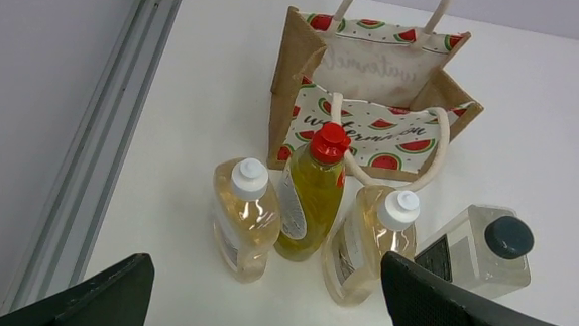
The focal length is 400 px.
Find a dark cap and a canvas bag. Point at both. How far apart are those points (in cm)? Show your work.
Dark cap: at (508, 235), depth ≈ 32.0 cm
Canvas bag: at (384, 67), depth ≈ 52.2 cm
Difference in the image plane ≈ 21.6 cm
Depth difference = 52.2 - 32.0 = 20.2 cm
Total distance = sqrt(difference in the image plane^2 + depth difference^2) = sqrt(21.6^2 + 20.2^2) = 29.6 cm
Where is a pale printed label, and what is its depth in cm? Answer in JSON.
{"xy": [293, 218], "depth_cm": 40.4}
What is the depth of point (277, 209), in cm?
35.1
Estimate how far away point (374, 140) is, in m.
0.484
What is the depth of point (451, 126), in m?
0.454
